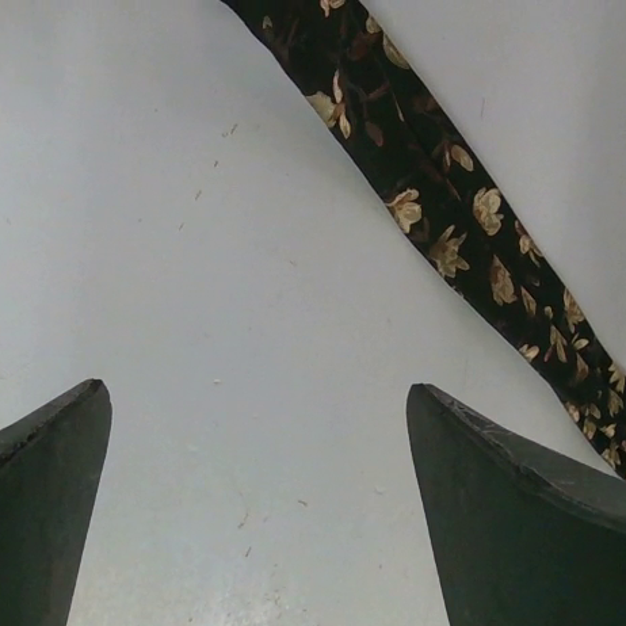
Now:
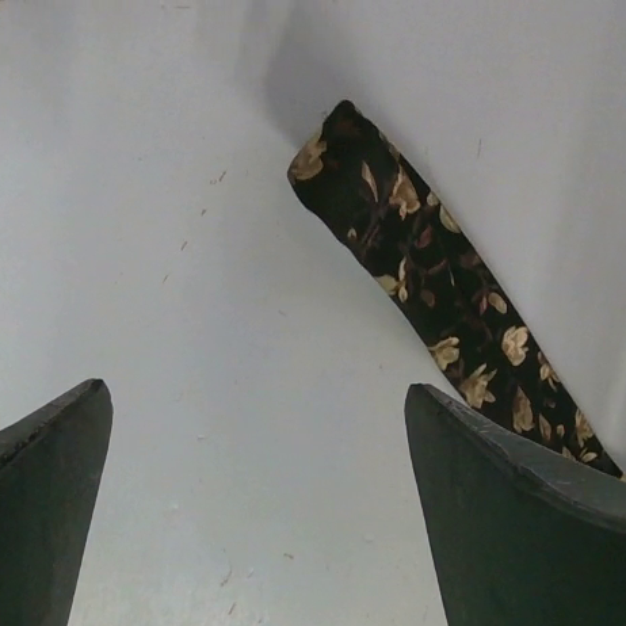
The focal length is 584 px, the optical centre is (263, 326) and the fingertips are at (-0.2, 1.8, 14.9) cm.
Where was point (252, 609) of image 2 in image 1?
[268, 552]
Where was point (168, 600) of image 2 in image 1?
[187, 540]
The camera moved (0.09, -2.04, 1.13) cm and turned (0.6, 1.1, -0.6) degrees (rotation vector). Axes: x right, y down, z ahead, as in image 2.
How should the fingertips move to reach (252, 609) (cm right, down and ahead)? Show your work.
In image 1: (268, 552)
Lens distortion: small
With the camera's turn undone = (268, 552) rotated by (-0.6, -1.1, 0.6) degrees = (254, 559)
Shift in y = 559 − 609 = -50 px
Pixels from centre = 559 − 326 = 233 px
Depth = (focal length × move down − pixels from centre × move ahead) ÷ shift = (584 × (-2.04) − 233 × 1.13) ÷ (-50) = (-1191.36 − 263.29) ÷ (-50) = -1454.65 ÷ (-50) = 29.1 cm
Right of the camera = (x − centre x) × depth ÷ focal length = (252 − 263) × 29.1 ÷ 584 = -0.5 cm
Down from the camera = (y − centre y) × depth ÷ focal length = (609 − 326) × 29.1 ÷ 584 = 14.1 cm
From the fingertips = (right, down, depth) − fingertips = (-0.5, 14.1, 29.1) − (-0.2, 1.8, 14.9) = (-0.3, 12.3, 14.2) cm
If I closed now, would that point be between the fingertips? no
